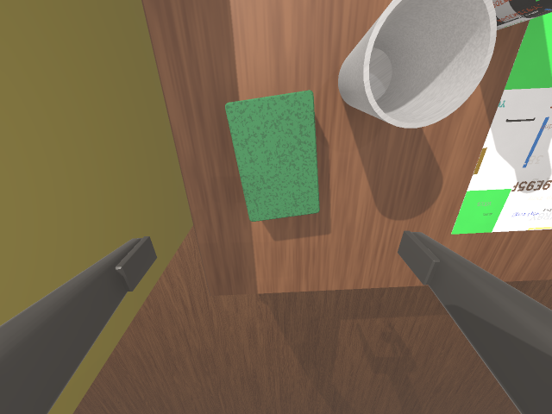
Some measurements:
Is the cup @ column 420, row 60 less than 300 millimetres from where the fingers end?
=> yep
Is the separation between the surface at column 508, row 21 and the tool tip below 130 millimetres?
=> nope
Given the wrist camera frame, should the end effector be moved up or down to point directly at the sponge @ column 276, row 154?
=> up
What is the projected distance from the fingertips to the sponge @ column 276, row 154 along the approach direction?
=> around 108 millimetres
